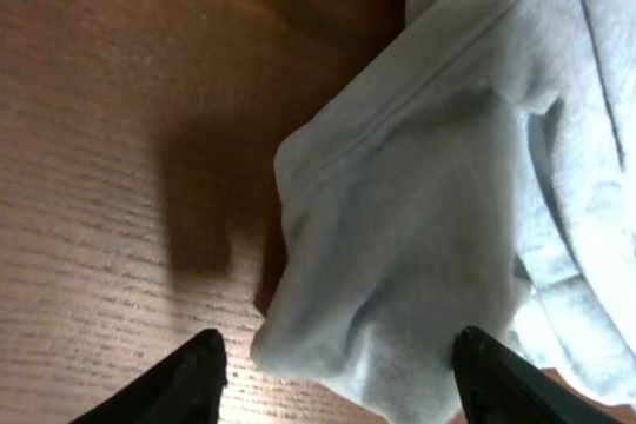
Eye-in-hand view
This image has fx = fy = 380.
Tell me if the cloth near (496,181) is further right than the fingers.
Yes.
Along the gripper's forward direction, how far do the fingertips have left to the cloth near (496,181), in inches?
1.1 in forward.
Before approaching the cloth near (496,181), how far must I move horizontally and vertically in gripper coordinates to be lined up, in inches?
1.7 in right and 1.3 in up.
